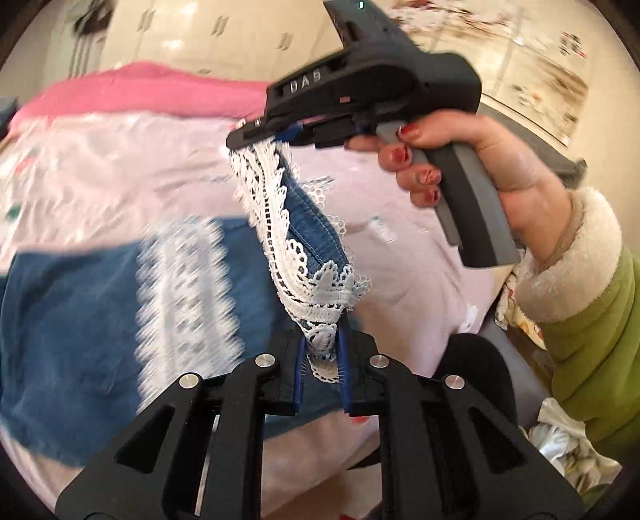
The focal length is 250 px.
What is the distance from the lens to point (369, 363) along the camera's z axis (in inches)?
3.11

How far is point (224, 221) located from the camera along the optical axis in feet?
0.809

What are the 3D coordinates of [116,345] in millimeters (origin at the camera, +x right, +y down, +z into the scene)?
(-149, 66, 125)

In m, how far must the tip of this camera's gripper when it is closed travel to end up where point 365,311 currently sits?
0.138

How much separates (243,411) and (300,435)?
0.141 m

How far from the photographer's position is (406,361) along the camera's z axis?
0.243 meters

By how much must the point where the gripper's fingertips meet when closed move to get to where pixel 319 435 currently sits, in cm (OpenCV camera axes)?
(0.0, 11.4, 3.3)

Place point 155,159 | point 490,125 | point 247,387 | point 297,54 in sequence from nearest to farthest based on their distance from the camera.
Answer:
point 247,387
point 490,125
point 155,159
point 297,54

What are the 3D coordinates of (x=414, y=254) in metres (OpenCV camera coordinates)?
(0.157, -0.001, 0.386)

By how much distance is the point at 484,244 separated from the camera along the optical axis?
0.118m

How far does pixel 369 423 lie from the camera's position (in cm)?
18.6

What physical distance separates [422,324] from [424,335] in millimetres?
14

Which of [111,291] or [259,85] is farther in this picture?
[259,85]

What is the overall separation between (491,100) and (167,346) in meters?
1.953

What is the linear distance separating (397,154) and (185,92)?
74.9cm

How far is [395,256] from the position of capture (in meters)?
0.358

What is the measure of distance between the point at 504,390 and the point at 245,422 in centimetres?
33.1

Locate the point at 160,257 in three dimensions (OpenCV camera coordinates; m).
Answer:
(-0.140, 0.002, 0.185)

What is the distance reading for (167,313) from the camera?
0.158 metres

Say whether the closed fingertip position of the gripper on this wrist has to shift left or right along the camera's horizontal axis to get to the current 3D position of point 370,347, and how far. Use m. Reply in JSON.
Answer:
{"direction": "right", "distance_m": 0.021}

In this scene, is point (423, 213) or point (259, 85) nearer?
point (423, 213)

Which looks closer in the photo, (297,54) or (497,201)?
(497,201)

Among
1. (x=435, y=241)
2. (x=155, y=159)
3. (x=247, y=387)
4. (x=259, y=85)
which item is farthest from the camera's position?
(x=259, y=85)

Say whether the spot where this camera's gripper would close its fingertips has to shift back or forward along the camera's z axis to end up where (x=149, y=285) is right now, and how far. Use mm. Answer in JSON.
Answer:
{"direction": "forward", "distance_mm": 37}

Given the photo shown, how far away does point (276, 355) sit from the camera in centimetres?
8.8

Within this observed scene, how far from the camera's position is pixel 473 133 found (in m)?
0.105

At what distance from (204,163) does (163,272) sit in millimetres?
289
